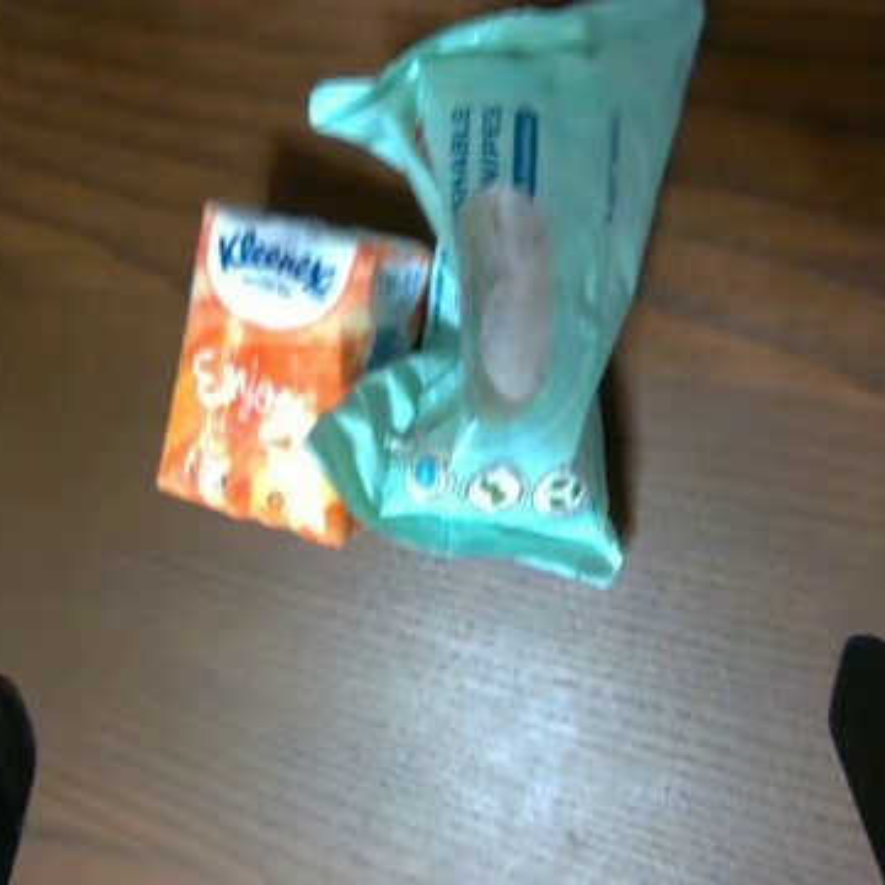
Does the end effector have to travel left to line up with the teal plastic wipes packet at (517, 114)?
Nope.
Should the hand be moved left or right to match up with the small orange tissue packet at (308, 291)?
Left.
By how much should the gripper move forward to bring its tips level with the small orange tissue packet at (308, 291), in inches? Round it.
~4 inches.
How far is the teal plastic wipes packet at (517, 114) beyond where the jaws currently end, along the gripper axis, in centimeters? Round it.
~10 centimeters.
